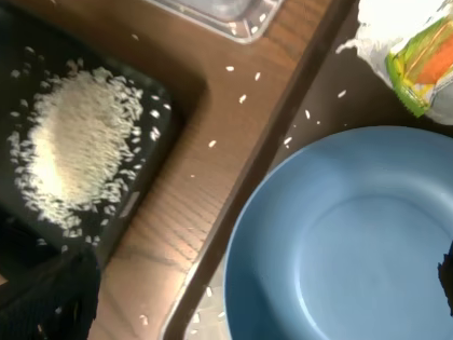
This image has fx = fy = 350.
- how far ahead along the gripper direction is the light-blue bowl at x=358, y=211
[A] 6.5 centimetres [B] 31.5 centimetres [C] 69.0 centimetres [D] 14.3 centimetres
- D
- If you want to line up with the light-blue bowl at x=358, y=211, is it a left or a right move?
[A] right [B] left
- A
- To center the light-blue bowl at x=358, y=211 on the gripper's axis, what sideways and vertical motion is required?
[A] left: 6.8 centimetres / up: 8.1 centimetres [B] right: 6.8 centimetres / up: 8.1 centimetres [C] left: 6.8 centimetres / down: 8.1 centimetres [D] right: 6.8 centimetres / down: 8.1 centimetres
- D
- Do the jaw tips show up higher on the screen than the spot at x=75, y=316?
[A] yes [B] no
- A
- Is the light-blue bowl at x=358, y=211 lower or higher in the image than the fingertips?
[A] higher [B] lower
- A
